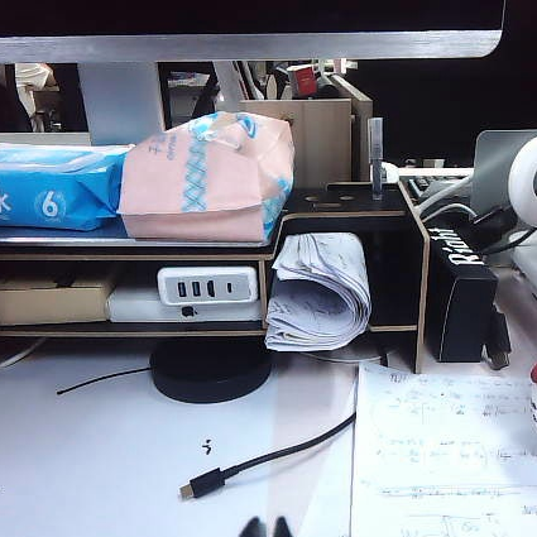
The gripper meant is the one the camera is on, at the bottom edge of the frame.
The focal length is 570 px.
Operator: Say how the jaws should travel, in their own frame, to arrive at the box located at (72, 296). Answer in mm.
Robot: Left by 203 millimeters, down by 159 millimeters and forward by 335 millimeters
